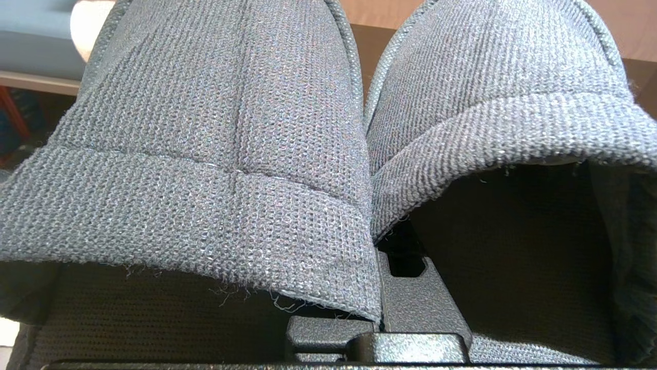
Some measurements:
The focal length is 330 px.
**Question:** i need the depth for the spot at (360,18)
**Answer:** 48.0 centimeters.

